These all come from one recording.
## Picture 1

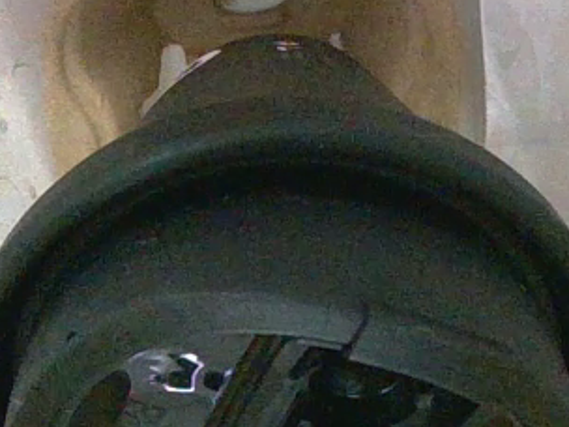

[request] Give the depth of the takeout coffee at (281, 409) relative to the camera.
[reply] 7.3 cm
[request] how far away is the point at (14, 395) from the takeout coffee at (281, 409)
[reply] 2.9 cm
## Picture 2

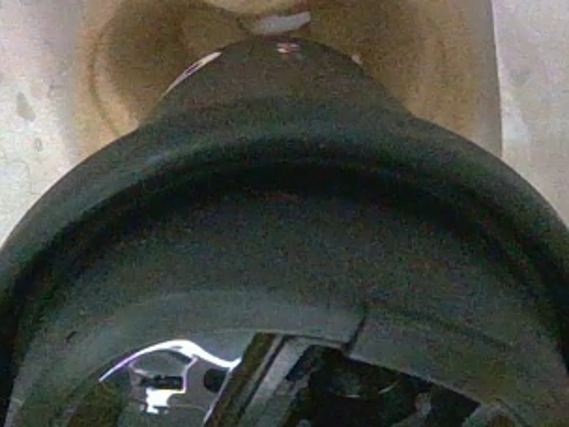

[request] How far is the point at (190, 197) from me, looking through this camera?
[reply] 7.9 cm
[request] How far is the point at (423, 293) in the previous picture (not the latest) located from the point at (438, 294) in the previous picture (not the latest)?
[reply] 0.2 cm
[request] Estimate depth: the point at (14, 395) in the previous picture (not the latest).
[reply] 7.7 cm
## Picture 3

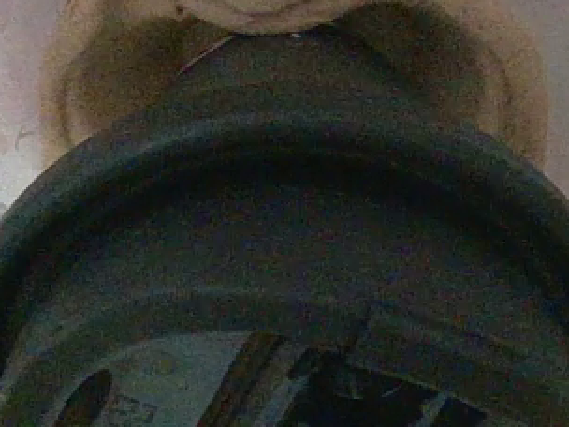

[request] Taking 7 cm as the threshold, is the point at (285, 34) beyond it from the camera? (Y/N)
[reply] Y
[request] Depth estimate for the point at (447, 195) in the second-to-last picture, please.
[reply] 8.1 cm
